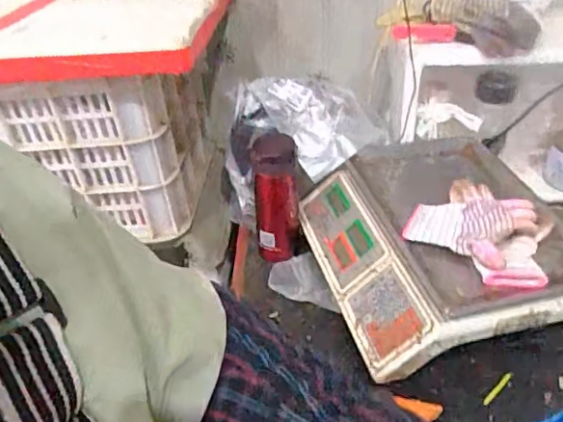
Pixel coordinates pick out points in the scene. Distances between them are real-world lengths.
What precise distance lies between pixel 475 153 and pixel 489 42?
18.3 centimetres

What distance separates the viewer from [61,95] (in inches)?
29.11

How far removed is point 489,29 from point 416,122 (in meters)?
0.18

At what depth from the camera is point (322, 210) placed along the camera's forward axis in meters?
0.86

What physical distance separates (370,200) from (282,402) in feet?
1.69

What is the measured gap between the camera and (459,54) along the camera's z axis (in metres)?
0.81

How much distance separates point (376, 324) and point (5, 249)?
54.3 centimetres

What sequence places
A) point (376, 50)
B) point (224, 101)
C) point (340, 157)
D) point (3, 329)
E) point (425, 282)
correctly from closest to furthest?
point (3, 329) < point (425, 282) < point (340, 157) < point (376, 50) < point (224, 101)

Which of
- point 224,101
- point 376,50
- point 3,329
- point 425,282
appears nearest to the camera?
point 3,329

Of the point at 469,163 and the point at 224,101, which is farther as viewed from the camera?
the point at 224,101

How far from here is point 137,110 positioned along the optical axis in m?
0.76

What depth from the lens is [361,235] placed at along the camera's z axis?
77.3cm

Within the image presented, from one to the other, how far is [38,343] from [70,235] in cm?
4.6

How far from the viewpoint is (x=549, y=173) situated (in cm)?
97.2

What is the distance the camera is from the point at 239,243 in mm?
971

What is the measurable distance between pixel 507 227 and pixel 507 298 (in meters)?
0.10

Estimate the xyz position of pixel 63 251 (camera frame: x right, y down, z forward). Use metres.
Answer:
(-0.089, 0.017, 0.234)

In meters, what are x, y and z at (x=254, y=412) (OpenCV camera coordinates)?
(-0.016, 0.115, 0.320)

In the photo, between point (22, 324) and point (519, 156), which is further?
point (519, 156)

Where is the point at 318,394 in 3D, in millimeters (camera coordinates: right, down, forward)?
(21, 102, 309)

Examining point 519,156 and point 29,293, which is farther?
point 519,156

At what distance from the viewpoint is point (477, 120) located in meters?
0.90

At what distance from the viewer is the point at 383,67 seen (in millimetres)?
949
